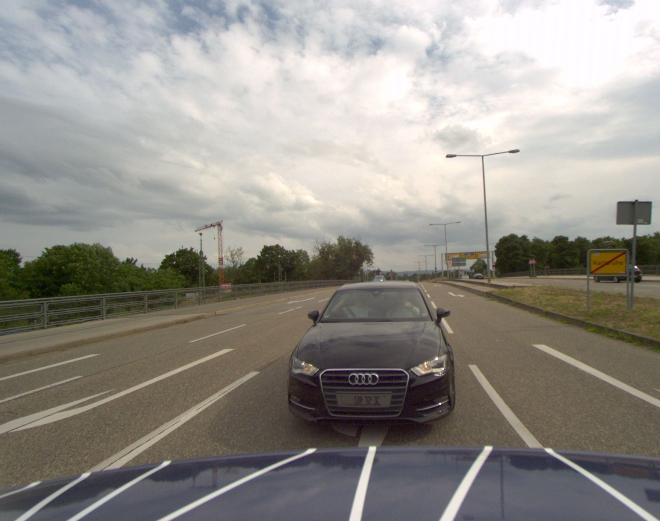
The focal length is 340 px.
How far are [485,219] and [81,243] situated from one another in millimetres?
77273

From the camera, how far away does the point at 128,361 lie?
26.7ft

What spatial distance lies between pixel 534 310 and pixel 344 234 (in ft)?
203

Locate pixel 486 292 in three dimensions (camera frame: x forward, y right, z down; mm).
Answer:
(19117, 9381, 1875)

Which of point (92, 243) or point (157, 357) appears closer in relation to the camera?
point (157, 357)

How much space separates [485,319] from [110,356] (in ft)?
34.0

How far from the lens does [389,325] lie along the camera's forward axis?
16.7 feet

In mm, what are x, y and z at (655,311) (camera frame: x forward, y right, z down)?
(7970, 8684, 1324)

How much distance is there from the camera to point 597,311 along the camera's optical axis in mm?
8966

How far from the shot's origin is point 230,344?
921cm

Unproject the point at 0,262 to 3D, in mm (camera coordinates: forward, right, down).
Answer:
(72922, -60355, 679)

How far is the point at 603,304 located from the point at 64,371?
47.2 ft

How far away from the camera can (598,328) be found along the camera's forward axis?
7.29 meters

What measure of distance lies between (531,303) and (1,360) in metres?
15.6

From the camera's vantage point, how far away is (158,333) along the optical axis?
12.5 metres

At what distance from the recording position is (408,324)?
5.03 meters

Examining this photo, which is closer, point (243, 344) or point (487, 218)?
point (243, 344)

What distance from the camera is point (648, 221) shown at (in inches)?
309

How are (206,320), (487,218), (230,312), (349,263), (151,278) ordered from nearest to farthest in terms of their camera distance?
1. (206,320)
2. (230,312)
3. (487,218)
4. (349,263)
5. (151,278)

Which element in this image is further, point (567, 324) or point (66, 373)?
point (567, 324)

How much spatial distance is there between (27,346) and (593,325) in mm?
14897

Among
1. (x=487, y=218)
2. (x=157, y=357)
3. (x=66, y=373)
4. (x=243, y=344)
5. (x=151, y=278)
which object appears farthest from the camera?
(x=151, y=278)

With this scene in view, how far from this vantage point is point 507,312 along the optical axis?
11871 mm
